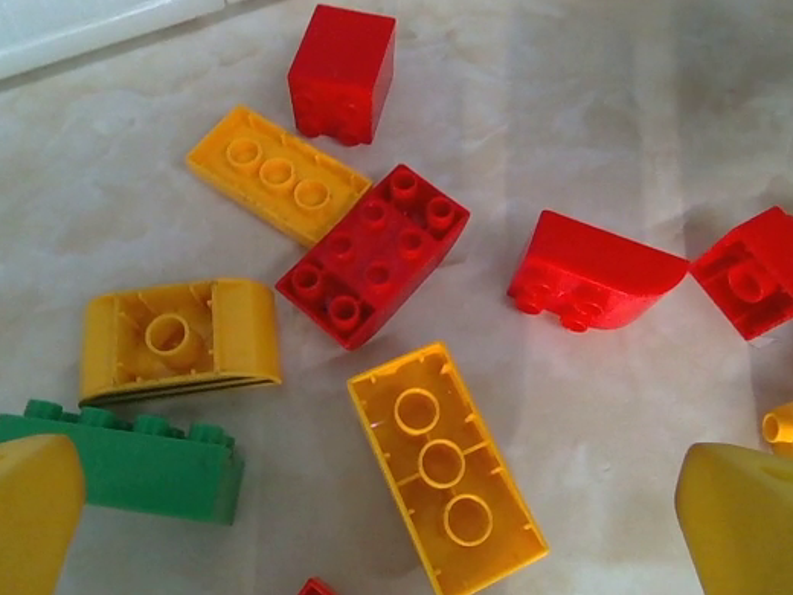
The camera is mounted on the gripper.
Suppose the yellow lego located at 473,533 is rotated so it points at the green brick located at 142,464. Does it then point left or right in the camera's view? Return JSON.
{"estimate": "left"}
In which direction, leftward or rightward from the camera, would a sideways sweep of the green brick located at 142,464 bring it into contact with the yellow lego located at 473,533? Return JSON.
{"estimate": "rightward"}
